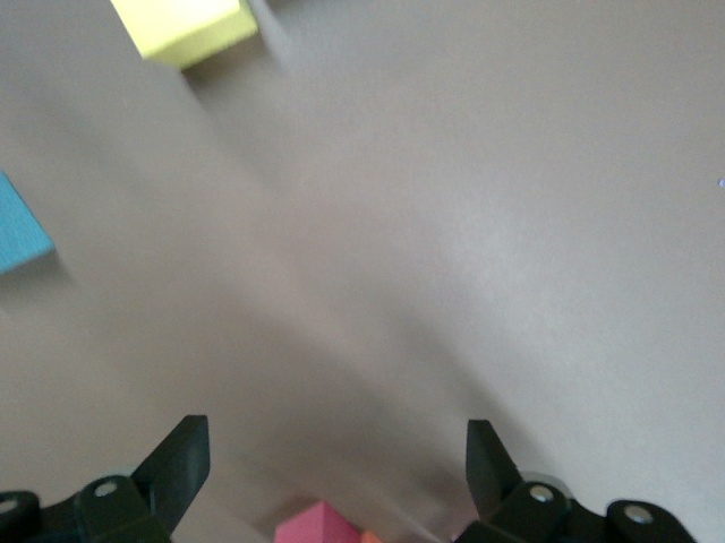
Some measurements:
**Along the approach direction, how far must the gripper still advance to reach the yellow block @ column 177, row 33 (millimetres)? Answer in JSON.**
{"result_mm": 79}

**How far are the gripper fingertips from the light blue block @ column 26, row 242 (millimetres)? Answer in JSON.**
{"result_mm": 271}

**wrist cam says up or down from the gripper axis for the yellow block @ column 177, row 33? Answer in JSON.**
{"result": "up"}

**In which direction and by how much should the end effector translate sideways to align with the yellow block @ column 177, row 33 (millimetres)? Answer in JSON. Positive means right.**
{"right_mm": -88}

